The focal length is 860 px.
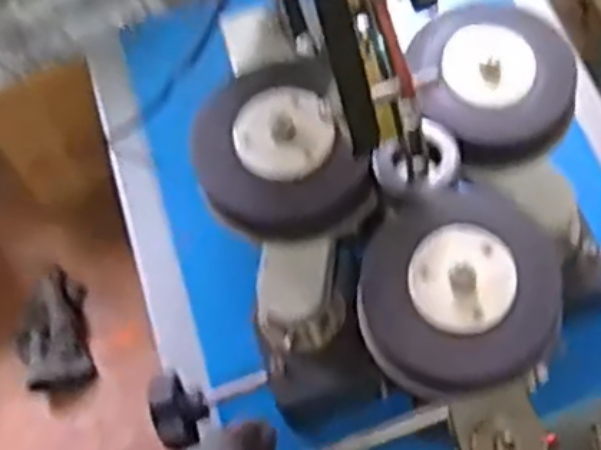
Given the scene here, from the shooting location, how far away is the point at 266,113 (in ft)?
2.11

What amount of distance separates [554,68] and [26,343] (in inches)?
27.46

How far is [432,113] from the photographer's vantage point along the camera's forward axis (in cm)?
64.5

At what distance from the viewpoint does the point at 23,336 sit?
1060 millimetres

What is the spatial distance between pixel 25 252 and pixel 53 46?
27.5 centimetres

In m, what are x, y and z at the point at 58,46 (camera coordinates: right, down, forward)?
(-0.278, -0.212, 1.077)

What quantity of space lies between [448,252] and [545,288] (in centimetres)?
6.9

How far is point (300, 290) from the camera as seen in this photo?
68.8 centimetres

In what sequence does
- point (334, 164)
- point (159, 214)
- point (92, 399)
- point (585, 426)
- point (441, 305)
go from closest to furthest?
point (441, 305)
point (334, 164)
point (585, 426)
point (159, 214)
point (92, 399)

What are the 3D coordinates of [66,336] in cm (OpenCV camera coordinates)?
(-25.9, 12.5, 106.5)

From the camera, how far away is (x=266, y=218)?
0.63 m

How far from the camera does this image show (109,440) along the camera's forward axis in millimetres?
964

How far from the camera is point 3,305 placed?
45.74 inches

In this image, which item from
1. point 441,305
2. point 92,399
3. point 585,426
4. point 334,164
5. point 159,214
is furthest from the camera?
point 92,399

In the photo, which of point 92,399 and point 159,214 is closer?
point 159,214

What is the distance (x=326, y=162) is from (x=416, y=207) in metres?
0.08

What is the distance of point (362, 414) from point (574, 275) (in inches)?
8.47

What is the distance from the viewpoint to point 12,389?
3.470 feet

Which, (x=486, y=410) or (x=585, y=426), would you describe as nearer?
(x=486, y=410)

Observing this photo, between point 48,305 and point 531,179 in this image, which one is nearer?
point 531,179

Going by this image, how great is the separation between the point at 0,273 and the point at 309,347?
588 mm

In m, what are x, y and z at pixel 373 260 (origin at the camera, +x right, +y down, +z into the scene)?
(0.050, 0.024, 0.585)

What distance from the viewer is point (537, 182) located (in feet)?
2.24
